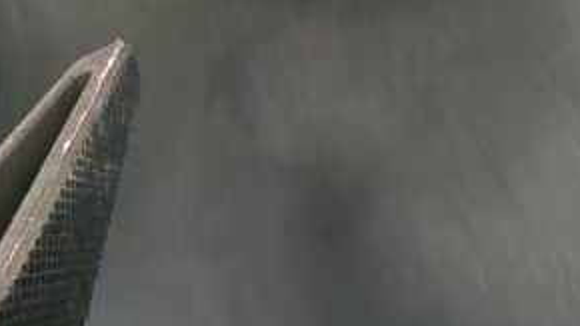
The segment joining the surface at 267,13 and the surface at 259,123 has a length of 3 cm.
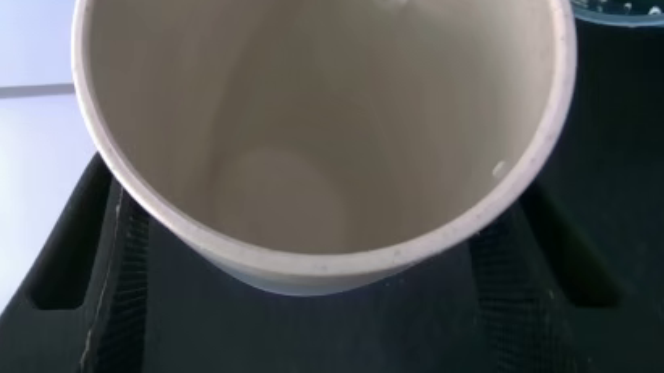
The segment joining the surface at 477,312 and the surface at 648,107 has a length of 12 cm.
